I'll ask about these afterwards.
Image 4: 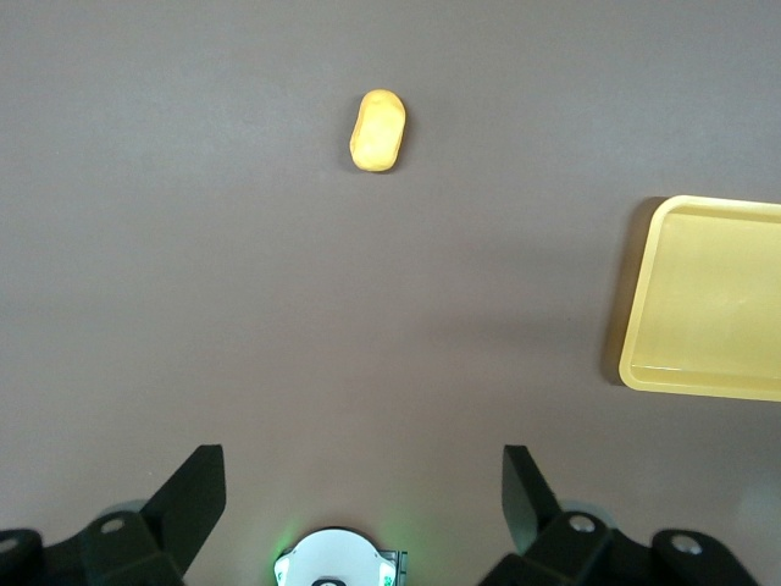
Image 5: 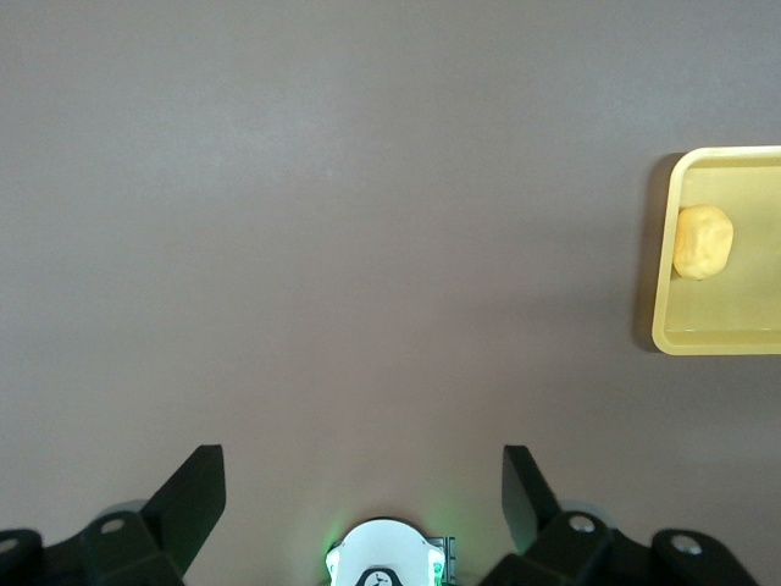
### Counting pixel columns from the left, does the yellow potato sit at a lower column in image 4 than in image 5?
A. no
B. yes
B. yes

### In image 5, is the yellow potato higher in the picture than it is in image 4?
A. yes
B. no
B. no

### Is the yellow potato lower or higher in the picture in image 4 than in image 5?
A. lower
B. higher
B. higher

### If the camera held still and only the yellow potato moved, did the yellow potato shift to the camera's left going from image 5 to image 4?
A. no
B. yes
B. yes

